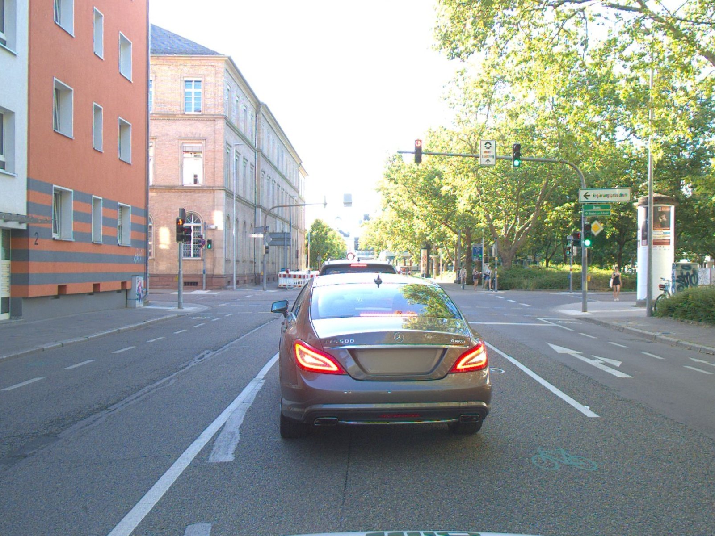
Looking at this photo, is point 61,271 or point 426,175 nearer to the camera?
point 61,271

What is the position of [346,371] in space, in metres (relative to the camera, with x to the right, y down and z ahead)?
(-0.08, 0.77, 5.64)

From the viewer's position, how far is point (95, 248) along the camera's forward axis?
882 inches

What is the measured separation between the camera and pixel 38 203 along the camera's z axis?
61.0ft

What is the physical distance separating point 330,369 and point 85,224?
58.5 ft

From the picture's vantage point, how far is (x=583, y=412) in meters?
7.68

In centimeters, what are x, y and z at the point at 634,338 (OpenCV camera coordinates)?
(665, 162, 1711)

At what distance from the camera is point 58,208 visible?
20.8m

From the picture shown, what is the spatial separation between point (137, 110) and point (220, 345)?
47.7 ft

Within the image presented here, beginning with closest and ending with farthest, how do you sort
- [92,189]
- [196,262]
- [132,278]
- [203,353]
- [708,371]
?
[708,371], [203,353], [92,189], [132,278], [196,262]

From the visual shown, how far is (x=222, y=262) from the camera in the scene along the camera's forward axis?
146ft

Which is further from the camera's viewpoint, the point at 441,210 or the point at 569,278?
the point at 441,210

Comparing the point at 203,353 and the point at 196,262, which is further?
the point at 196,262

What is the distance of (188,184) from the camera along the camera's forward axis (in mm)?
44821

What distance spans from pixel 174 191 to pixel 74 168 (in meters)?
24.0

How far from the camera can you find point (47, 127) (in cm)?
1908

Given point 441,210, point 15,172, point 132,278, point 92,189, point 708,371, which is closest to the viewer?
point 708,371

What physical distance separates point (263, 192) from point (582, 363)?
4971 cm

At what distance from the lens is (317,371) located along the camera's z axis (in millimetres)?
5609

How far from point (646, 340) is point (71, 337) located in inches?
510

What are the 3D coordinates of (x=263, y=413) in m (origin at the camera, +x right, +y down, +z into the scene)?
(-0.99, 1.47, 7.70)

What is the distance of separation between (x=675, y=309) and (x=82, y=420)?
18.4m

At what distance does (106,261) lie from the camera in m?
23.3
